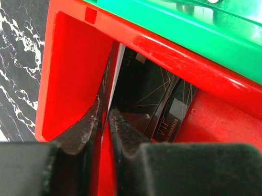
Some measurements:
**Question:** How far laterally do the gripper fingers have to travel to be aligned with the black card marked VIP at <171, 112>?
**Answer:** Measured left/right from the fingertips, the black card marked VIP at <171, 112> sits 5.2 centimetres right.

